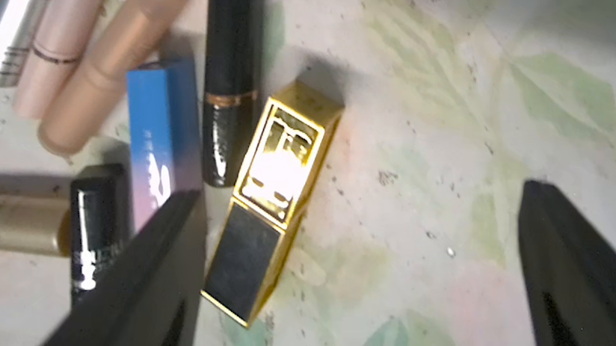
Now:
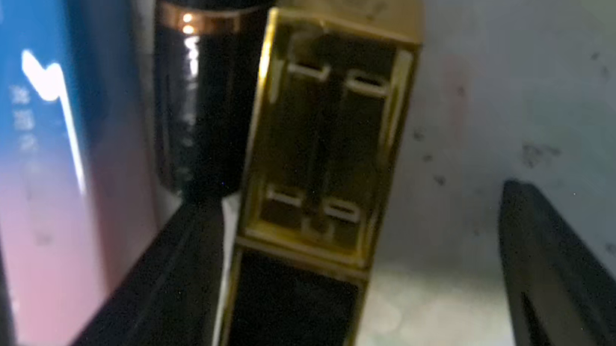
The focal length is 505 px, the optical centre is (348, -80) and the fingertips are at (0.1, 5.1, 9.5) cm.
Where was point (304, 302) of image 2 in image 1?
[262, 236]
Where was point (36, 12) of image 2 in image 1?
[157, 98]
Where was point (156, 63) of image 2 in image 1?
[204, 123]
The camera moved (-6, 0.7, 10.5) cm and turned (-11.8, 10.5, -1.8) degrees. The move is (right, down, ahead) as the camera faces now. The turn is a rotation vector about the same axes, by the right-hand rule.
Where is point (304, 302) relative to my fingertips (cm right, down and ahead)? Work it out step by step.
Match in image 1: (262, 236)
Lens distortion: small, but non-square pixels can throw off triangulation
Estimated depth ~ 8.2 cm
Right of the camera ~ -0.7 cm
Down from the camera ~ 5.8 cm
From the fingertips = (right, down, depth) - fingertips = (-0.7, 5.8, 8.2) - (0.1, 5.1, 9.5) = (-0.8, 0.7, -1.3) cm
Between the fingers? yes
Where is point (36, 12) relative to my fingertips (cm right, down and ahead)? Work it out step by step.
Match in image 1: (157, 98)
Lens distortion: small, but non-square pixels can throw off triangulation
Estimated depth ~ 8.1 cm
Right of the camera = (x - centre x) * depth / focal length = (36 - 348) * 8.1 / 505 = -5.0 cm
Down from the camera = (y - centre y) * depth / focal length = (12 - (-80)) * 8.1 / 505 = 1.5 cm
From the fingertips = (right, down, depth) - fingertips = (-5.0, 1.5, 8.1) - (0.1, 5.1, 9.5) = (-5.1, -3.6, -1.4) cm
Between the fingers? no
